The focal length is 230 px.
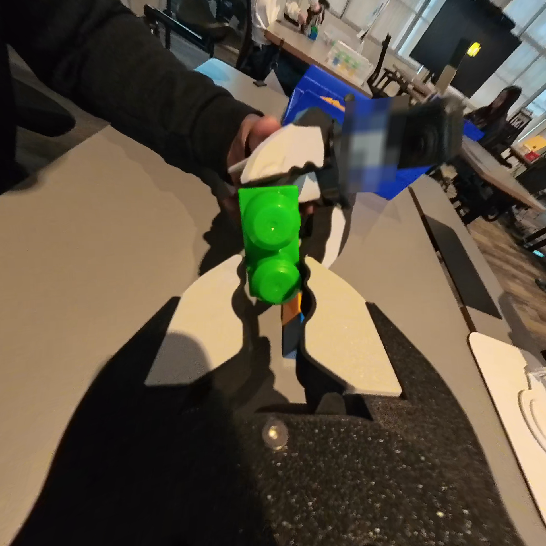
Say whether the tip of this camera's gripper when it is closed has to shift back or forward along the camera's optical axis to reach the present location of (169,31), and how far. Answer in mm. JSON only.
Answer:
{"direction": "forward", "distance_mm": 1018}

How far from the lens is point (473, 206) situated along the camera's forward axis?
90.87 inches

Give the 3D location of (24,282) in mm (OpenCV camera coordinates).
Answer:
(-183, 7, 169)

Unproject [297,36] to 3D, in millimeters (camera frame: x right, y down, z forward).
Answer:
(168, -1633, 1582)

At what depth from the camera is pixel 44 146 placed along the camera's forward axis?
1.178 ft

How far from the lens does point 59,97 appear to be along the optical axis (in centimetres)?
70.6

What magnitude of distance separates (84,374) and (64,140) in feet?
1.38

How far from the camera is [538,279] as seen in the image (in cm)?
294.0

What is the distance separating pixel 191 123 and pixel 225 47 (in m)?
3.94

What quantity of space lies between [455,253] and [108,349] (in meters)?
0.61

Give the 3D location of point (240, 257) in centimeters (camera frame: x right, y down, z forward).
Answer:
(-1.7, -0.8, 11.9)

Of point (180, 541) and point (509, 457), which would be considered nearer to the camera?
point (180, 541)

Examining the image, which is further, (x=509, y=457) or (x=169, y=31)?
(x=169, y=31)

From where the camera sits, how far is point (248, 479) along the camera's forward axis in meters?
0.04

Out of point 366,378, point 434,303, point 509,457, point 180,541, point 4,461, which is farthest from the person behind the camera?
point 434,303

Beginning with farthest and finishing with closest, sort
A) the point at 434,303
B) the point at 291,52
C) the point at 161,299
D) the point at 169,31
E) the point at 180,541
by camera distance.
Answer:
the point at 291,52 > the point at 169,31 > the point at 434,303 > the point at 161,299 > the point at 180,541

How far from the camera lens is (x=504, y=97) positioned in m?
2.56

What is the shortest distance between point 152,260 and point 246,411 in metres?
0.16

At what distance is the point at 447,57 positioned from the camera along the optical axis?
4.29m

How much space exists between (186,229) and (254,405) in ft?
0.61

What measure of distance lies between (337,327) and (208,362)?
0.04m

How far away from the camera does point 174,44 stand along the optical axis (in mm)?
2395

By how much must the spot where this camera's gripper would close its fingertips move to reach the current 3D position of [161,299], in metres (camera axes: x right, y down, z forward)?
(-0.097, 0.034, 0.057)

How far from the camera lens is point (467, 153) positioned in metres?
1.94

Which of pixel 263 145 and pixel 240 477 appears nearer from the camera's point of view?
pixel 240 477

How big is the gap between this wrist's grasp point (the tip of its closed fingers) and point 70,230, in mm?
190

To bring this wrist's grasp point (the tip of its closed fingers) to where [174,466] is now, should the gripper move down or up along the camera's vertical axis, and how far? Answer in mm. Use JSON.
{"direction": "down", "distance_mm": 48}
